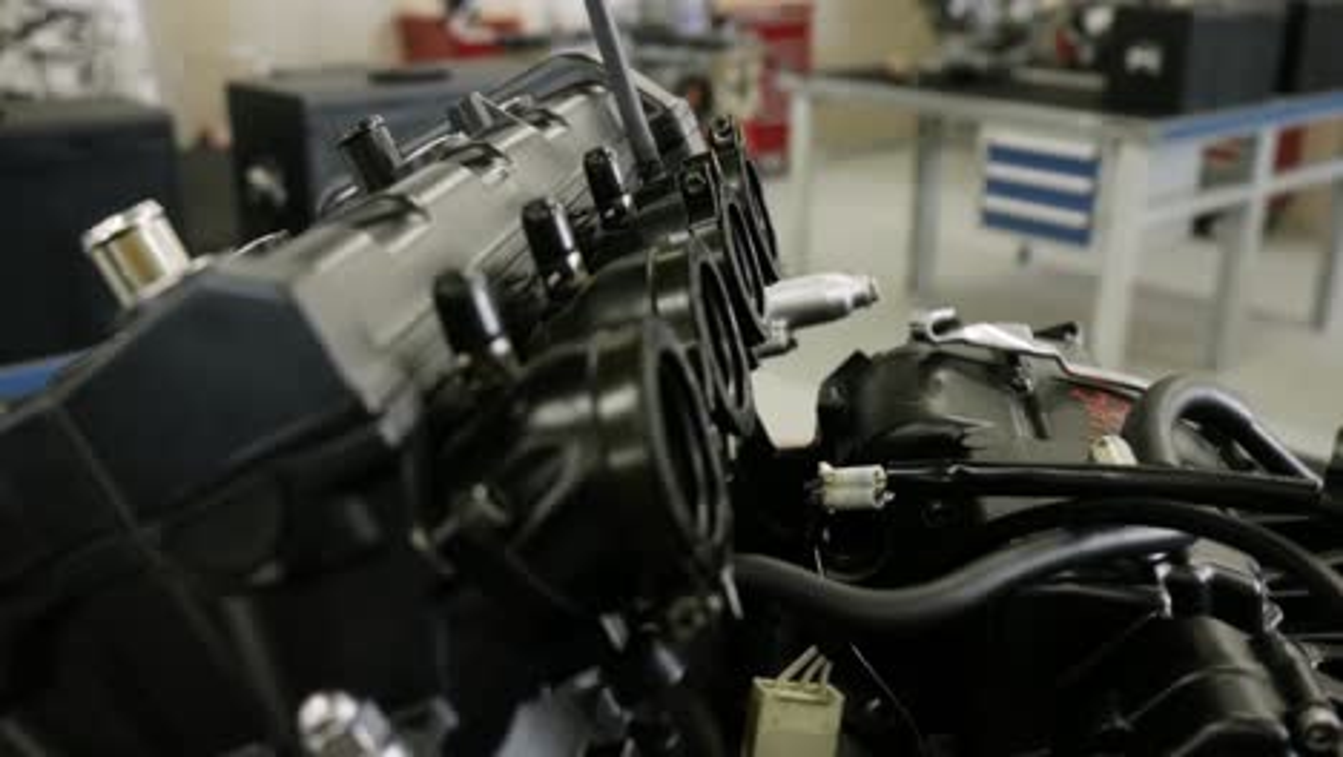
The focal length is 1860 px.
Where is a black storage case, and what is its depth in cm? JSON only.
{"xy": [319, 124], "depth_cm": 460.7}
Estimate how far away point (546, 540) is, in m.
2.379
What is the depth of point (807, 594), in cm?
262.5
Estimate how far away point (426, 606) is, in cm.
238.5
